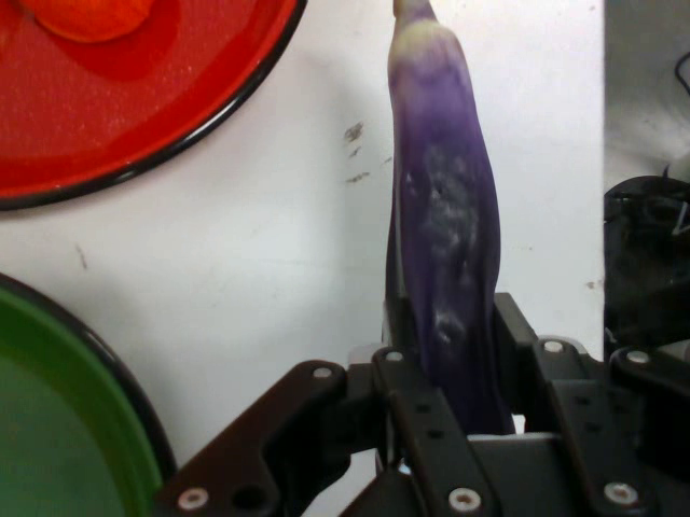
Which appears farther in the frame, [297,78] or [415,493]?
[297,78]

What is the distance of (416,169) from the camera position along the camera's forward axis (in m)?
0.176

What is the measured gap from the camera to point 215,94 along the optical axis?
0.825 feet

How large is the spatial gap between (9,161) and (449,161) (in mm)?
179

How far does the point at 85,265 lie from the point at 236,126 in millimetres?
82

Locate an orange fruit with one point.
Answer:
(87, 14)

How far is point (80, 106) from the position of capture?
10.46 inches

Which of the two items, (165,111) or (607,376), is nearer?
(607,376)

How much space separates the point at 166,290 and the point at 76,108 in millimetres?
83

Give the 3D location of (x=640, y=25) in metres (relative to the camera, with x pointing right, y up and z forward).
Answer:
(0.431, 0.340, 0.960)

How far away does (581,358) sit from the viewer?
14.5 cm

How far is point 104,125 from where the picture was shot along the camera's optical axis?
264mm

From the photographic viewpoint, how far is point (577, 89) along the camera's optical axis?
282 mm

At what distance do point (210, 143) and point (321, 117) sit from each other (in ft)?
0.155

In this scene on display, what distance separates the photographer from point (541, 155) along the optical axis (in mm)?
274

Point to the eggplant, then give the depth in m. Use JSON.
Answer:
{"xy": [444, 248], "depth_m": 0.171}

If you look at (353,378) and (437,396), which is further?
(353,378)

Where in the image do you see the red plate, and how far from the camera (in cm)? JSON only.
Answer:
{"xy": [163, 120], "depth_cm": 26.1}

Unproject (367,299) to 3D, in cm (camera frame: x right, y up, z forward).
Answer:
(0.8, -1.7, 25.8)

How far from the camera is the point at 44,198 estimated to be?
229mm
